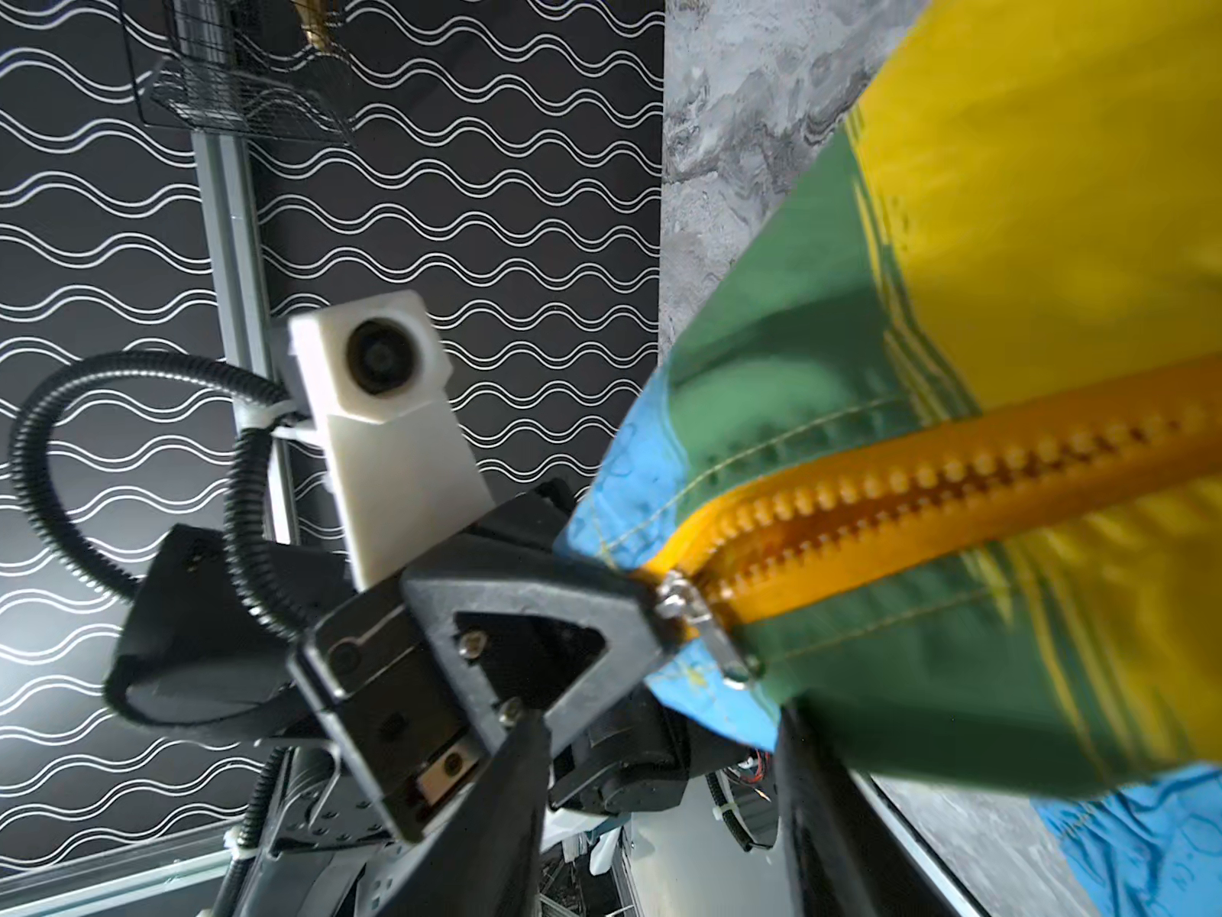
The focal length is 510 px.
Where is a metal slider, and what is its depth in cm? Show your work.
Position in the image: (674, 595)
Opposite edges: (661, 584), (751, 674)
Size in pixels = sqrt((751 - 661)^2 + (674 - 584)^2) = 127 px
Physical size: about 2.4 cm
Depth = focal length * physical size / size in pixels = 510 * 2.4 / 127 = 9.6 cm
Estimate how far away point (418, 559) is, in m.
0.15
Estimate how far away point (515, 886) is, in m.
0.07
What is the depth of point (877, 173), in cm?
10.1
